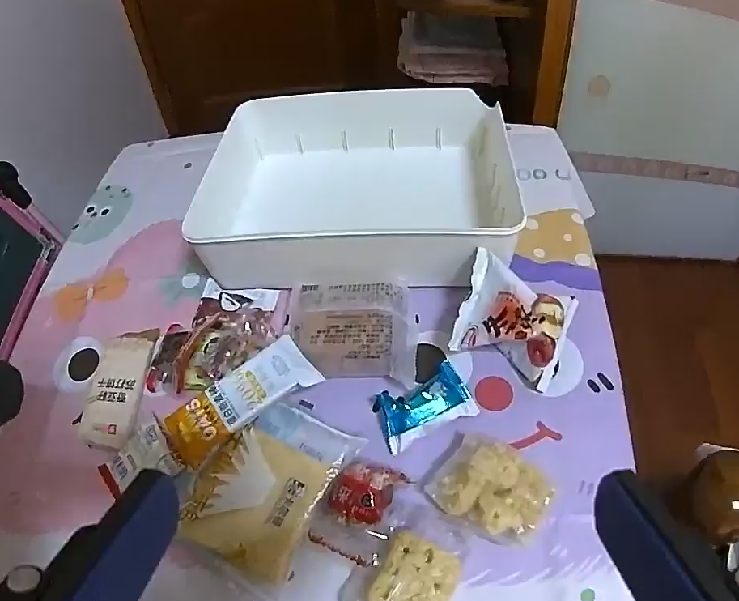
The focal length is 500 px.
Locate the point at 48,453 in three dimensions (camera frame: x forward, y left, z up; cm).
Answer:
(40.5, 32.4, -14.8)

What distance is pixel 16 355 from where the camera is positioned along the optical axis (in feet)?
1.585

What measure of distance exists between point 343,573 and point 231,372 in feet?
0.617

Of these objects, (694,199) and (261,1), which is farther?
(261,1)

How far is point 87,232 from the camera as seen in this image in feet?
1.951

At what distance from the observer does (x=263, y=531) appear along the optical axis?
1.069ft

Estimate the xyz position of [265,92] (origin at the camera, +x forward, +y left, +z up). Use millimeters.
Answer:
(1674, 381, 761)

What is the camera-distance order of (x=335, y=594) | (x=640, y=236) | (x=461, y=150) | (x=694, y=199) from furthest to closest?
(x=640, y=236) > (x=694, y=199) > (x=461, y=150) > (x=335, y=594)

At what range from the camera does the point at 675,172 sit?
3.475 feet

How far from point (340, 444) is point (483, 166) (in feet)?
1.234

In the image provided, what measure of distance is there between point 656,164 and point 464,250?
0.938 metres

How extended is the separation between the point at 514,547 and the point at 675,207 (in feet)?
3.885

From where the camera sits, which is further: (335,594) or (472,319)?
(472,319)

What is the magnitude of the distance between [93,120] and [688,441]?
1898 millimetres

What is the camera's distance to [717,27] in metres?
0.729

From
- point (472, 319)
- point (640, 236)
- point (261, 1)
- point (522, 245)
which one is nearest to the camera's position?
point (472, 319)

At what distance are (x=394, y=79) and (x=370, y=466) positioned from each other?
4.969 feet

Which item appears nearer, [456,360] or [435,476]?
[435,476]

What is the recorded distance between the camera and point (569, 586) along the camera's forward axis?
0.988ft

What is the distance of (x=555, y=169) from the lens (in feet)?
1.891

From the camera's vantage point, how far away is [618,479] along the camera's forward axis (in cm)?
9.5

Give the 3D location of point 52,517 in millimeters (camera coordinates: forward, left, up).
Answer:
(365, 303, -198)

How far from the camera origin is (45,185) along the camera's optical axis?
1.123m
